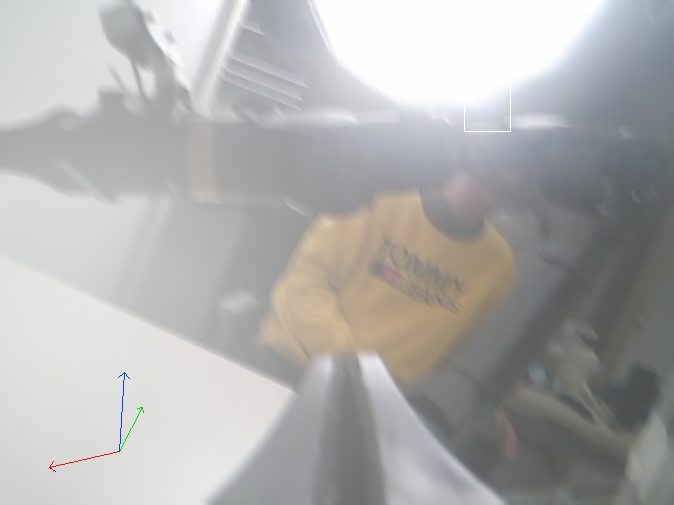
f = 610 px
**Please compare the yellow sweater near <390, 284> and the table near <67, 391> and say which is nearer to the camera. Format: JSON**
{"result": "table"}

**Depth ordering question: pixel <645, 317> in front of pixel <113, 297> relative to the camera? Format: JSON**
{"result": false}

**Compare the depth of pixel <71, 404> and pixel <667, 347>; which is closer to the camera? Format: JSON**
{"result": "pixel <71, 404>"}

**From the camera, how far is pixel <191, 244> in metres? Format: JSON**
{"result_m": 3.13}

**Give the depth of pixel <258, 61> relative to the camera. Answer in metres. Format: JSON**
{"result_m": 3.12}

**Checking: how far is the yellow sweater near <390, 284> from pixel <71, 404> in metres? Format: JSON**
{"result_m": 0.80}

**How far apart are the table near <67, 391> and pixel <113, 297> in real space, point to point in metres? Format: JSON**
{"result_m": 0.93}

